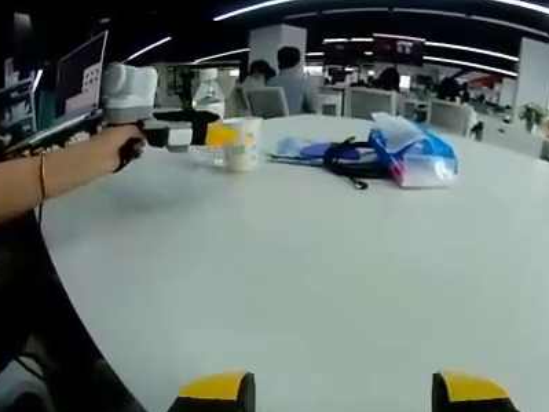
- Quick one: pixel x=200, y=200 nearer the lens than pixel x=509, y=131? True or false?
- true
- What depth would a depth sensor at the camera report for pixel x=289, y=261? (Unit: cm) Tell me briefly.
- About 24.5 cm from the camera.
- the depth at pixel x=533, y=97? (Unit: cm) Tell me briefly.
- 380.3 cm.
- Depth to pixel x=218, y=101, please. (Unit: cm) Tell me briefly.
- Looks like 50.8 cm.
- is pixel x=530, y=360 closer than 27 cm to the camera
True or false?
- true
